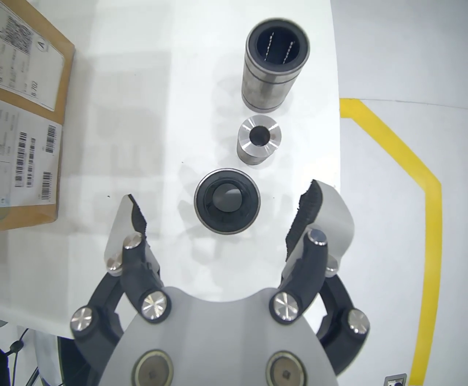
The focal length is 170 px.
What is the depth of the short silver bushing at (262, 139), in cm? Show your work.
True span ≈ 3.8 cm
Opposite edges: (237, 139), (280, 139)
Span in the image = 280 − 237 = 43 px
Distance from the camera = focal length × true span ÷ span in the image = 170 × 3.8 ÷ 43 = 15.0 cm
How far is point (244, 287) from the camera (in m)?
0.194
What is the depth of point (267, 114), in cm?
19.7
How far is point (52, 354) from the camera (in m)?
0.413
